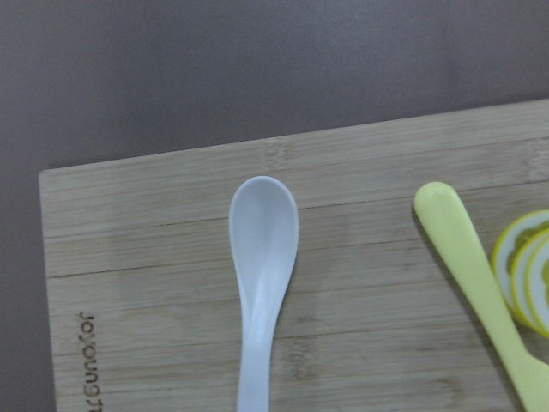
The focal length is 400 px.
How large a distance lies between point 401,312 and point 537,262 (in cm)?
6.8

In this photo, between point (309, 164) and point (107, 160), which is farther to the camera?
point (107, 160)

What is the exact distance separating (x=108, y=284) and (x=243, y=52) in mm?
157

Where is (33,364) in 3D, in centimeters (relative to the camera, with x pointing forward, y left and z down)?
(24.0, 14.7, 9.7)

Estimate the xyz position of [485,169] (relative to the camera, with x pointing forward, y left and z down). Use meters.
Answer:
(0.205, -0.108, -0.018)

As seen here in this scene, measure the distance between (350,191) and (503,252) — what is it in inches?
3.14

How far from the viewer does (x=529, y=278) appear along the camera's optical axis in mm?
184

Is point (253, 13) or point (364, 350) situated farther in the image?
point (253, 13)

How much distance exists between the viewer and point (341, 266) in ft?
0.693

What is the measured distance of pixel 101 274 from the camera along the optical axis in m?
0.227

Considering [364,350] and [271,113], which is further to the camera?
[271,113]

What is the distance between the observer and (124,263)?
0.742ft

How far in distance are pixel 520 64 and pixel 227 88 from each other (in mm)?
167

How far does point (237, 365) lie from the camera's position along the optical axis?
0.704 feet

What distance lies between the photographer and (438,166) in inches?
8.17

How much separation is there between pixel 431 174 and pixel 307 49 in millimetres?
103

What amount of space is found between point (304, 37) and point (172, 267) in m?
0.155

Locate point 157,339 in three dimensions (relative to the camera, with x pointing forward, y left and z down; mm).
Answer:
(221, 66, 75)

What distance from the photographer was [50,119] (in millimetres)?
250

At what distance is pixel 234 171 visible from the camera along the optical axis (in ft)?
0.727

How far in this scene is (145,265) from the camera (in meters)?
0.224
